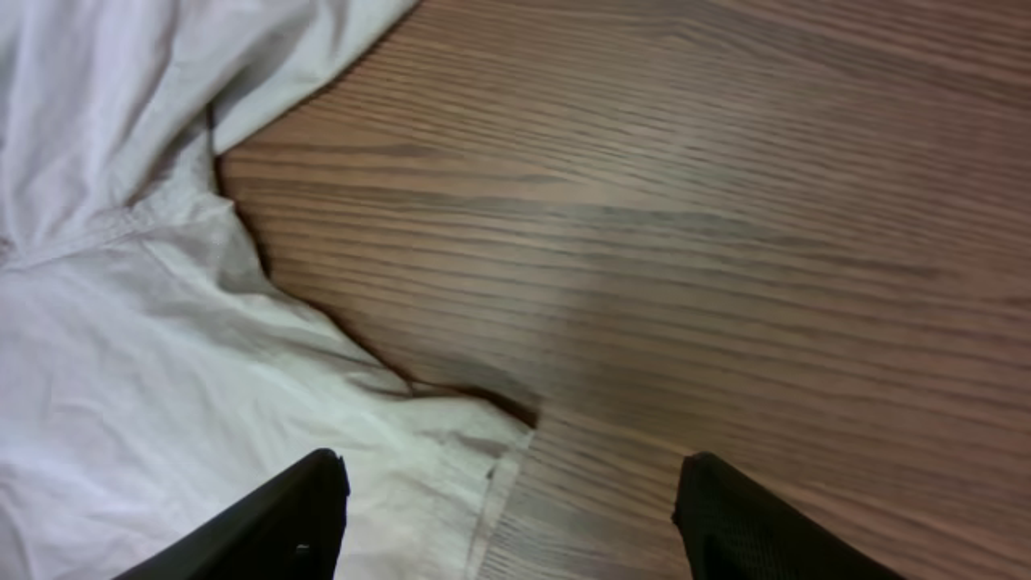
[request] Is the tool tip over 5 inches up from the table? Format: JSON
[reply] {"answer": true}
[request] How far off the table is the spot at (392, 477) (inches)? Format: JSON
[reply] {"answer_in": 0.0}
